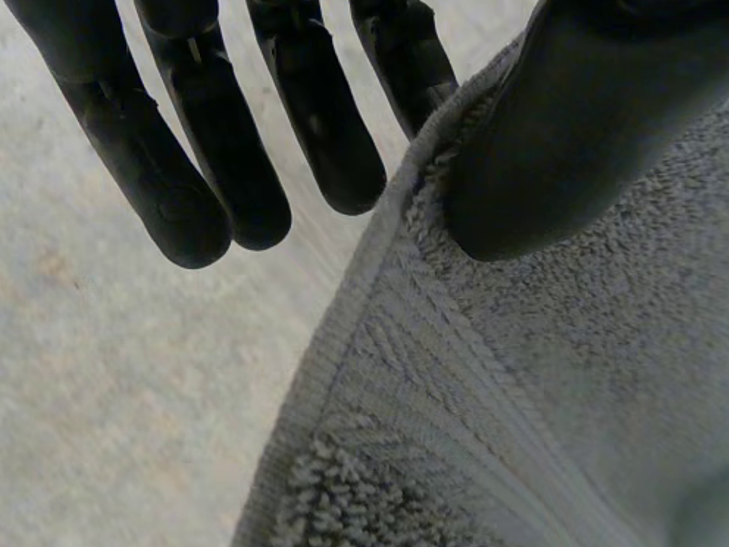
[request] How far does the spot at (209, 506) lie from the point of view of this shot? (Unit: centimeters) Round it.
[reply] ~64 cm
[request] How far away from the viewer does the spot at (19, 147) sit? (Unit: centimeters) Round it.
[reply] ~63 cm
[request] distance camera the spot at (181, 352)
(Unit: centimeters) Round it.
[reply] ~65 cm
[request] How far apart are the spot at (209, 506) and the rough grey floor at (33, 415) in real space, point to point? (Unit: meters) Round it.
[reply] ~0.21 m
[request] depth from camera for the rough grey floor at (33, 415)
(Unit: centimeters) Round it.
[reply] ~60 cm
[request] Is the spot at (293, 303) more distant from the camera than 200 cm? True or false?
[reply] false
